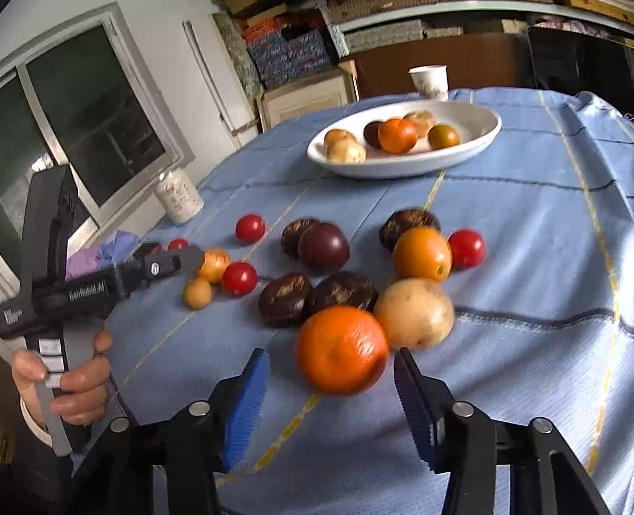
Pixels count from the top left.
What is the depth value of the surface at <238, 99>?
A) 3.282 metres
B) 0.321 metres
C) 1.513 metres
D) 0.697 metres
C
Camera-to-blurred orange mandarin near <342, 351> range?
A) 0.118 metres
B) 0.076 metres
A
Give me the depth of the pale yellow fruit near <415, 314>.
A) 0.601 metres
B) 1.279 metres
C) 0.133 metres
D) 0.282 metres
C
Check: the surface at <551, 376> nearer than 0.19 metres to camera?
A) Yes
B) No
A
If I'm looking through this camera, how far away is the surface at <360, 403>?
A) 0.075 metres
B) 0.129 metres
B
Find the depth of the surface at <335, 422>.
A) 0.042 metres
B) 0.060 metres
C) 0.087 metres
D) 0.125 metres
D
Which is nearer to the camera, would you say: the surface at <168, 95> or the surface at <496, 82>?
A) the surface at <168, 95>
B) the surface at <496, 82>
B
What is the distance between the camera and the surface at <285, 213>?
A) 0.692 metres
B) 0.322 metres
B
